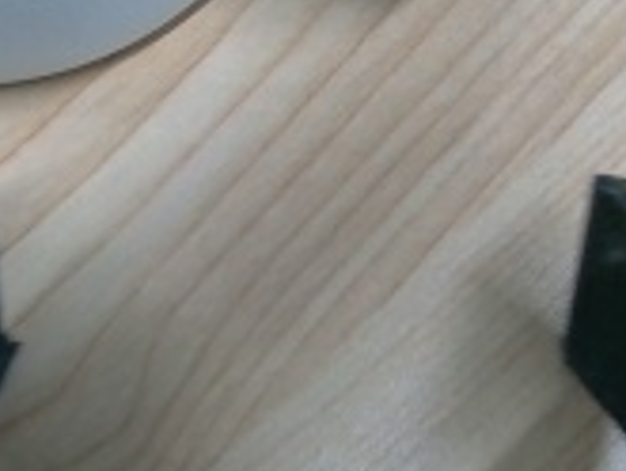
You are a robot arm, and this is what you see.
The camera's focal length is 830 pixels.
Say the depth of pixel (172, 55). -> 12.2 cm
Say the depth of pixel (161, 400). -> 9.9 cm
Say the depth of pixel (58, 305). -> 10.3 cm
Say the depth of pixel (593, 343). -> 9.7 cm
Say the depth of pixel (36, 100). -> 11.6 cm
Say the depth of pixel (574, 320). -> 10.2 cm
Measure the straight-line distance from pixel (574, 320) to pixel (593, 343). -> 0.6 cm
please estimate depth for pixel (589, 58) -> 12.9 cm
